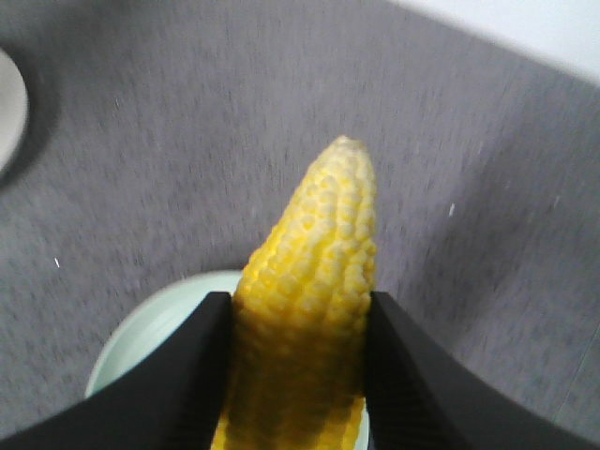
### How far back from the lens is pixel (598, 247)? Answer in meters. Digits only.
0.366

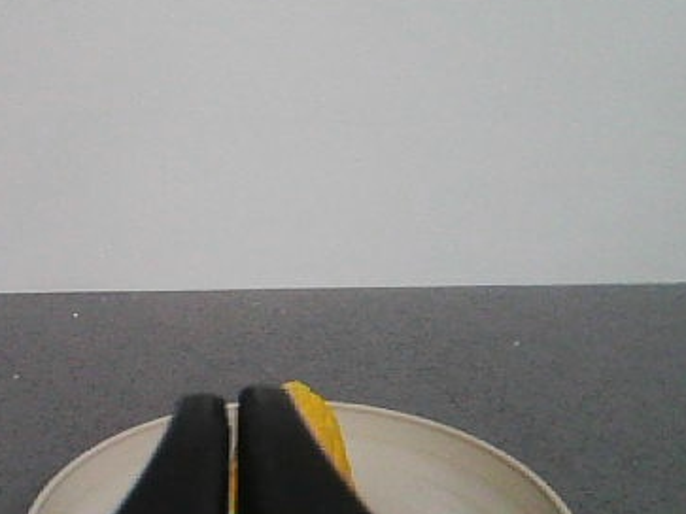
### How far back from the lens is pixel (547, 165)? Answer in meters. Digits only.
0.696

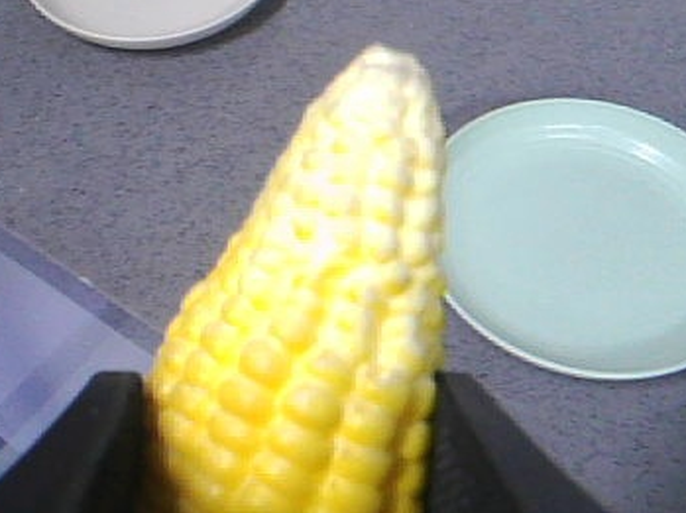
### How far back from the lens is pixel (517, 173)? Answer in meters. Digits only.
0.610

